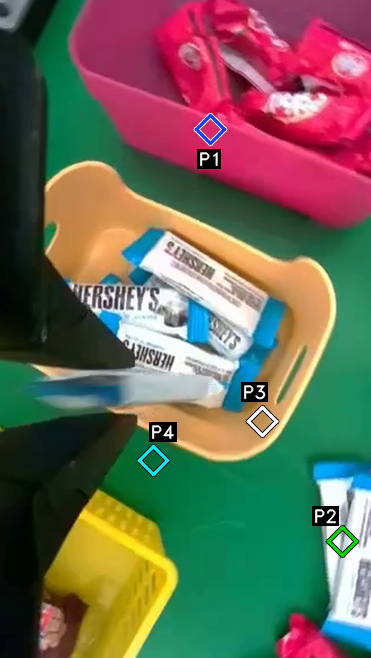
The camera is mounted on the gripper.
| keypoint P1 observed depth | 7 in. |
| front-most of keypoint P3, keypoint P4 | Keypoint P3. |
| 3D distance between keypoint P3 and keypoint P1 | 6 in. |
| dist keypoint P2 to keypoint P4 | 5 in. |
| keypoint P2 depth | 8 in. |
